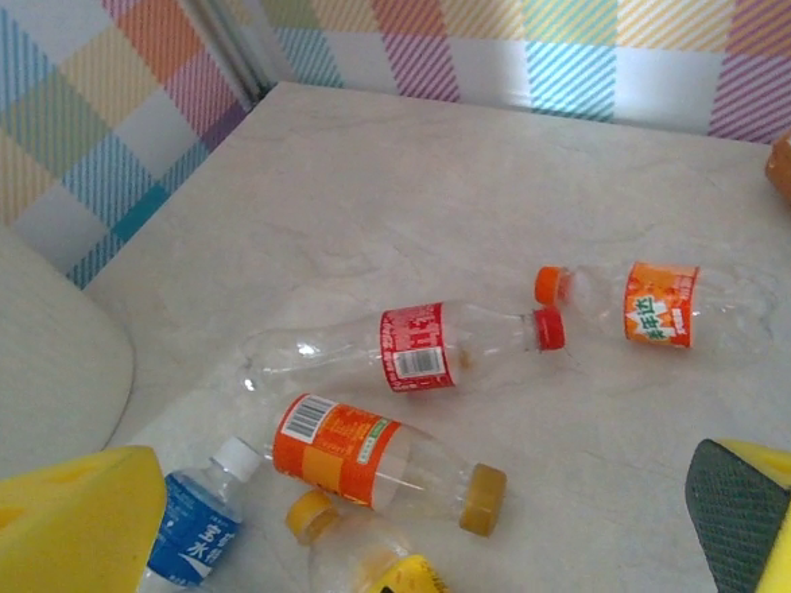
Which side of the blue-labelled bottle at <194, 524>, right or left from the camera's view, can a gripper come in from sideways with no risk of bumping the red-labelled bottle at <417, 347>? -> left
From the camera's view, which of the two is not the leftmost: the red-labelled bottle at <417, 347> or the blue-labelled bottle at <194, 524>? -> the red-labelled bottle
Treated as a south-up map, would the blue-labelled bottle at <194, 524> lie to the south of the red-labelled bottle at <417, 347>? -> no
